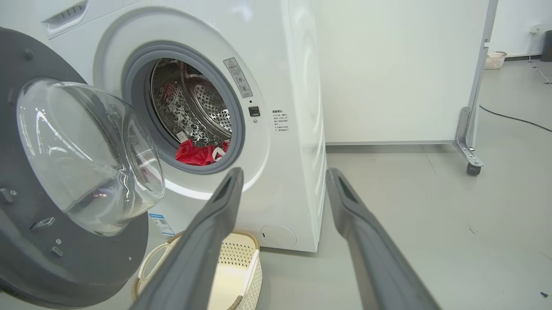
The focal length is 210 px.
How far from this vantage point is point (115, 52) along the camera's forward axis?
45.0 cm

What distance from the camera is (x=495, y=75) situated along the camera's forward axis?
69.84 inches

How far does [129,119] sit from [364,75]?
2.704 ft

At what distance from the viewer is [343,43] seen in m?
0.806

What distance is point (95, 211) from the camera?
12.07 inches

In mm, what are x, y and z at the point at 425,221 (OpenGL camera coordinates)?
(481, -169, -679)

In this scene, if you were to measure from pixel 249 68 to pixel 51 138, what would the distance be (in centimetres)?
30.4

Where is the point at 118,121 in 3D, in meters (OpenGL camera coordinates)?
(-0.276, 0.084, -0.368)

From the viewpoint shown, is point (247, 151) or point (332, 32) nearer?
point (247, 151)

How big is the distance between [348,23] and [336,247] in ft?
2.568

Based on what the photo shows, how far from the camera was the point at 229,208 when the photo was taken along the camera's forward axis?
88mm

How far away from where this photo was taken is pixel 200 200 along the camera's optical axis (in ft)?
1.996

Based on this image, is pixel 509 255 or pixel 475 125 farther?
pixel 475 125

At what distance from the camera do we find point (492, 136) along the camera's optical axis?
3.360ft

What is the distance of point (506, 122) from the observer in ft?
3.678

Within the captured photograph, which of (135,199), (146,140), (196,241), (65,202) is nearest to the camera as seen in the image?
(196,241)

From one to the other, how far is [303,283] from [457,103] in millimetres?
891

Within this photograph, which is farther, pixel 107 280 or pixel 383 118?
pixel 383 118

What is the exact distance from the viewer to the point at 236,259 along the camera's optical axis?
0.635 metres

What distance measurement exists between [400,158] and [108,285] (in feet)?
3.634

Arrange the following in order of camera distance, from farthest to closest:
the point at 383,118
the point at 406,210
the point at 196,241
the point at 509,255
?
the point at 383,118 → the point at 406,210 → the point at 509,255 → the point at 196,241

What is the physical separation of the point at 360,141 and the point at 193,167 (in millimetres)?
774

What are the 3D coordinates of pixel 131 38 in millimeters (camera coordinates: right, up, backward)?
(-292, 266, -422)
